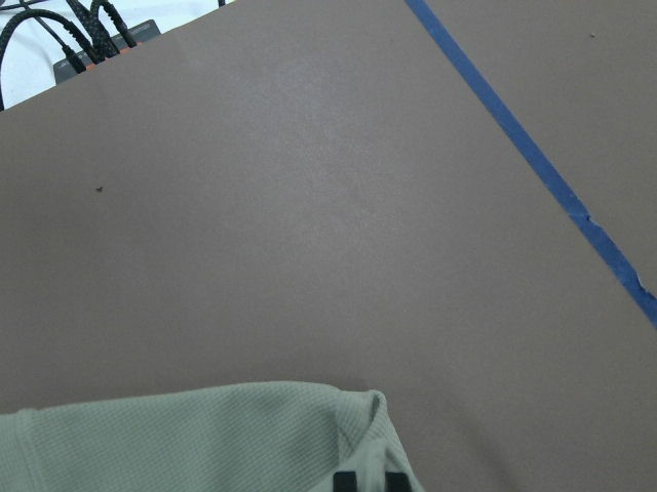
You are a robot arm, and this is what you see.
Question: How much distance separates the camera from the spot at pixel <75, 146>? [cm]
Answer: 27.3 cm.

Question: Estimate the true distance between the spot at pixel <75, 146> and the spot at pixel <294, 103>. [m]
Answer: 0.129 m.

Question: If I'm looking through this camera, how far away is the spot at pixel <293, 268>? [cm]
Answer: 24.4 cm.

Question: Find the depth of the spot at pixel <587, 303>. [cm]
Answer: 23.1 cm.

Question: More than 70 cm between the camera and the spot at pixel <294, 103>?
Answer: No.

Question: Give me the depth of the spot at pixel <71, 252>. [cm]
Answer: 25.3 cm.

